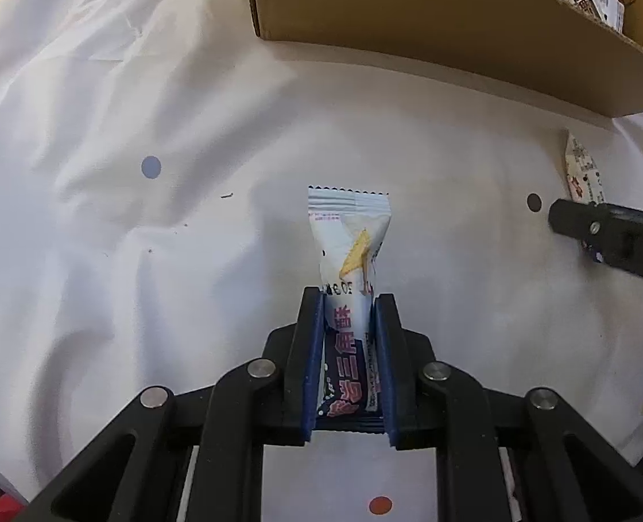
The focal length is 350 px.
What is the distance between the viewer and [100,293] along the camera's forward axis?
0.134 metres

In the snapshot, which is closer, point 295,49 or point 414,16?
point 414,16

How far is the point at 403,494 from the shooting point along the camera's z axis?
133 mm

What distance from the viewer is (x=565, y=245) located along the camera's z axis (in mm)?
161

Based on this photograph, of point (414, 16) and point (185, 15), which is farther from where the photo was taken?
point (185, 15)

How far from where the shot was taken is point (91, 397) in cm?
12.2

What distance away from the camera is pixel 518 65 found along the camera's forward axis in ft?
0.483

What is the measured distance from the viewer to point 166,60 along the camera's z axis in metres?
0.147

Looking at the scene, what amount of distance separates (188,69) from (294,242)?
4.00 inches

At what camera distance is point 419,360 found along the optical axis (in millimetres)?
88

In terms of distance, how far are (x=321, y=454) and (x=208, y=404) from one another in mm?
75

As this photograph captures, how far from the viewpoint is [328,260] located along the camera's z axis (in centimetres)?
11.4

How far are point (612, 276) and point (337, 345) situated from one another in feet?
0.579

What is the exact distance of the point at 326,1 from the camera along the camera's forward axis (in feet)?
0.395

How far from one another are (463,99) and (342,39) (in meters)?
0.073

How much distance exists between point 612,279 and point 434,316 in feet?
0.411

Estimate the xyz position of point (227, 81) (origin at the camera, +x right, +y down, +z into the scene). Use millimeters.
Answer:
(-47, -85, 151)

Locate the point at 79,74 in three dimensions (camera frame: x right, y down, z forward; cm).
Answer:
(-13.7, -9.6, 14.1)

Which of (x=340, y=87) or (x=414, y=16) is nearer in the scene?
(x=414, y=16)

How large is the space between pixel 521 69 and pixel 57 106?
0.850ft

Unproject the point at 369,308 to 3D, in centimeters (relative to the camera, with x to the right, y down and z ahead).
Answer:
(1.5, 1.5, 11.2)
